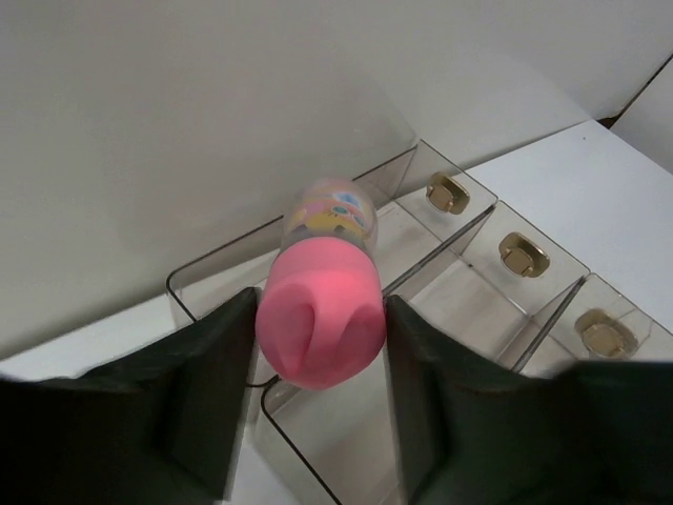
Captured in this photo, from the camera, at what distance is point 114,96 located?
15.7cm

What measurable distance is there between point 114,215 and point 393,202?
9.34 inches

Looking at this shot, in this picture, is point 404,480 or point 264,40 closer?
point 404,480

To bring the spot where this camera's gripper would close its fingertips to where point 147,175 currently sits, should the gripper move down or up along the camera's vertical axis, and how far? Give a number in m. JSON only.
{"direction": "up", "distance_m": 0.055}

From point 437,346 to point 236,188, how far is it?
0.179 metres

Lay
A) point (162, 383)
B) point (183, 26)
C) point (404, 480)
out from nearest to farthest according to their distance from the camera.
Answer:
point (162, 383)
point (404, 480)
point (183, 26)

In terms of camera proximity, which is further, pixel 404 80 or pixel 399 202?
pixel 399 202

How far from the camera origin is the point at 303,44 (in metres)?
0.193

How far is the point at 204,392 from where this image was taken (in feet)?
0.311

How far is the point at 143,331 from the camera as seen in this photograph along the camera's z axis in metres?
0.248

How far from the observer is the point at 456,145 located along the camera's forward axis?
1.268 feet

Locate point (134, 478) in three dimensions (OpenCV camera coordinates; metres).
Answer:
(-0.033, 0.036, 0.067)

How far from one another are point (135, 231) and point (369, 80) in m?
0.157

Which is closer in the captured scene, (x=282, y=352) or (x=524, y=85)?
(x=282, y=352)

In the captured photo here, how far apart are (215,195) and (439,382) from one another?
0.190 metres

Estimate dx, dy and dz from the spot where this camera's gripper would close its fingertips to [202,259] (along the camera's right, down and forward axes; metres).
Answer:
(-0.068, -0.015, 0.077)

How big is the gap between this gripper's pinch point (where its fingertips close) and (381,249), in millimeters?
189

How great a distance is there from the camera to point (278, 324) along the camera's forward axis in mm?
128

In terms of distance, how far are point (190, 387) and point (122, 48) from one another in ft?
0.415

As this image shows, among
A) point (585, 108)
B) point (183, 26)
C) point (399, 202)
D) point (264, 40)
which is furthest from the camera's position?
point (585, 108)

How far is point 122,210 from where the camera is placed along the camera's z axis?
201mm

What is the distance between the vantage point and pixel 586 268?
27.8 cm

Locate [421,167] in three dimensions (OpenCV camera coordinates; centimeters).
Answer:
(7.0, -7.3, 34.0)

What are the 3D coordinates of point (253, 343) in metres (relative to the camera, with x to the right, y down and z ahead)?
(-0.029, 0.031, 0.145)

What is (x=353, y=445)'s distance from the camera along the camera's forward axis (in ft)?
0.770

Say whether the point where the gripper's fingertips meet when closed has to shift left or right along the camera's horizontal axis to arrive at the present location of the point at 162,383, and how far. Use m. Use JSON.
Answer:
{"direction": "left", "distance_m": 0.025}

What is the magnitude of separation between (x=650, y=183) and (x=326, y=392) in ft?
1.676
